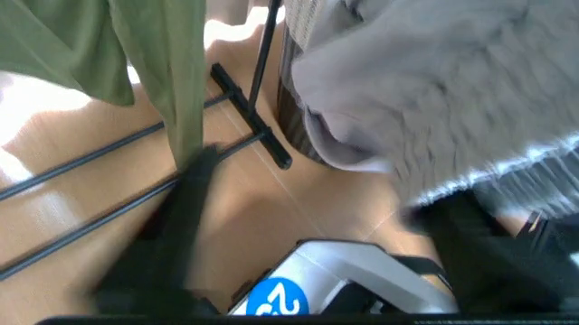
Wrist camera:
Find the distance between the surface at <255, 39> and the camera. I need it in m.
The surface at <255, 39> is at a depth of 0.911 m.

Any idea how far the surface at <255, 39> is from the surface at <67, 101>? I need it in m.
A string stretched from the surface at <255, 39> to the surface at <67, 101> would measure 0.537 m.

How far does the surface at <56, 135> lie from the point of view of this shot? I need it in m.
Measured from the camera, the surface at <56, 135> is 0.691 m away.

